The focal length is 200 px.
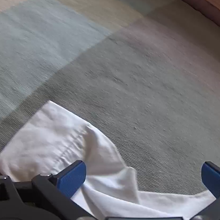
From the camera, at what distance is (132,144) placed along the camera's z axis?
19.2 centimetres

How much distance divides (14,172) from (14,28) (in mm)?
216

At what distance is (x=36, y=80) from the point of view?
0.21 metres

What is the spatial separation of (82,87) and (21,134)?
8.9cm

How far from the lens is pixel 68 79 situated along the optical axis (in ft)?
0.73

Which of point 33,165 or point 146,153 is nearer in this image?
point 33,165

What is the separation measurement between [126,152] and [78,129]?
5.1cm

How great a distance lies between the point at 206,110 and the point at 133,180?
0.531ft

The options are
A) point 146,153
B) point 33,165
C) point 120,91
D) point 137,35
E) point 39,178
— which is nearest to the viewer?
point 39,178

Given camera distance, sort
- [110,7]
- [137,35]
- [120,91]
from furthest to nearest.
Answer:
[110,7], [137,35], [120,91]

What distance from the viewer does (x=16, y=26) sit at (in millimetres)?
257

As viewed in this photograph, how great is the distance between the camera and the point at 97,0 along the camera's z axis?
37.2 centimetres

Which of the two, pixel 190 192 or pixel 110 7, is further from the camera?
pixel 110 7

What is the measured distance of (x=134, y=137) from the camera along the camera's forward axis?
198 mm

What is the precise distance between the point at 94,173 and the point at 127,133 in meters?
0.06

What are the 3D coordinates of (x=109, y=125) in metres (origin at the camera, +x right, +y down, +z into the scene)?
(0.000, 0.015, 0.200)

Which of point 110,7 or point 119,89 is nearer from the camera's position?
point 119,89

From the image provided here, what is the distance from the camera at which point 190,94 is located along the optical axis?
0.871 ft

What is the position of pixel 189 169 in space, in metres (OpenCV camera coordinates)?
(0.082, 0.063, 0.189)

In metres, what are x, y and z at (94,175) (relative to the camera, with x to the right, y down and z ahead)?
(-0.014, 0.054, 0.157)

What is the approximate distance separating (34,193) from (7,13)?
30.5cm

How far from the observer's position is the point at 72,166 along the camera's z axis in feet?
0.43

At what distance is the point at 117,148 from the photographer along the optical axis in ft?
0.61
